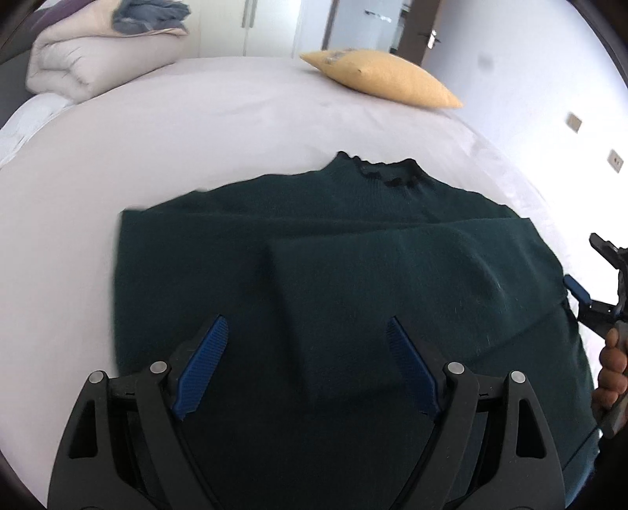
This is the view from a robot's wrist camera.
Question: The surface at (x=329, y=226) vs the surface at (x=316, y=387): is the first one nearer the camera? (Y/N)
Answer: N

Question: Camera-to-surface at (x=208, y=288) range?
Answer: 0.142 meters

Question: Tell me the distance from the viewpoint to the surface at (x=470, y=91).
Answer: 1.267 meters

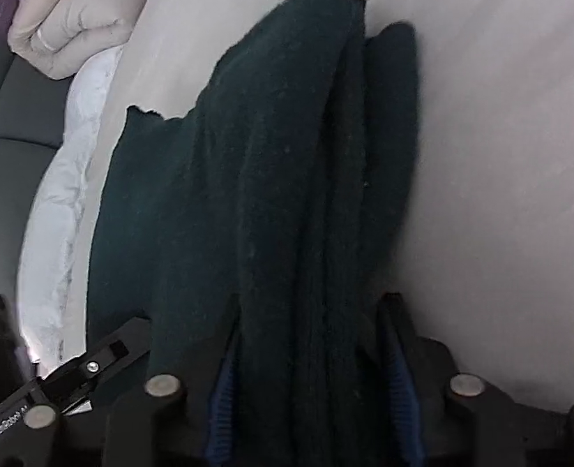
Question: The surface at (x=36, y=297) vs the surface at (x=1, y=230): is the first one nearer the camera? (Y/N)
Answer: Y

Question: Camera-to-surface at (x=93, y=110) range?
Answer: 1.101 meters

Question: Tell me the distance from the viewpoint to the surface at (x=198, y=391).
Answer: 0.081 meters

